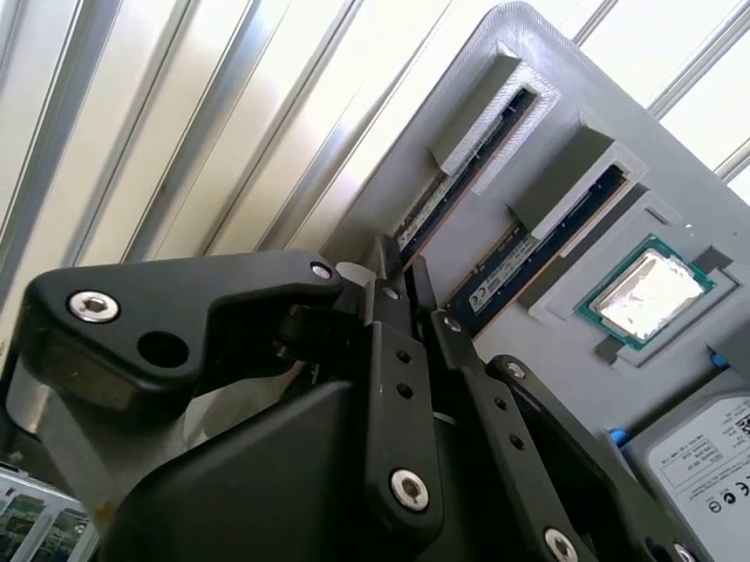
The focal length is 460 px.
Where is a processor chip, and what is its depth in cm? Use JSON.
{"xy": [652, 287], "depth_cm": 16.4}
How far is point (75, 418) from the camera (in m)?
0.061
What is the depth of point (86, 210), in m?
0.164
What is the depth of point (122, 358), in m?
0.060
